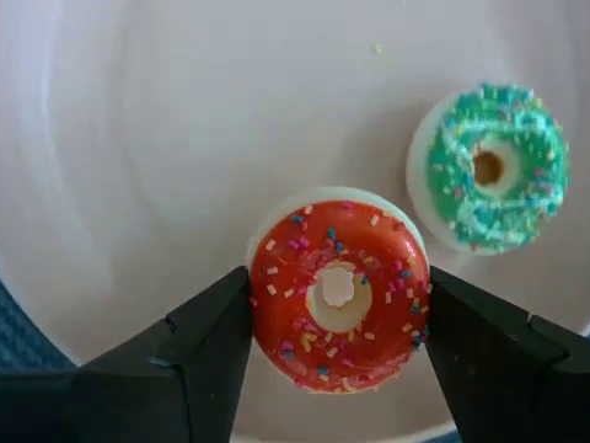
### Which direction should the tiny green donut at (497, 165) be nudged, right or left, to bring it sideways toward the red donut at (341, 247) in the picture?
left

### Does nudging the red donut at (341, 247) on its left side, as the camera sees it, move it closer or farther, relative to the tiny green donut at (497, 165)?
closer

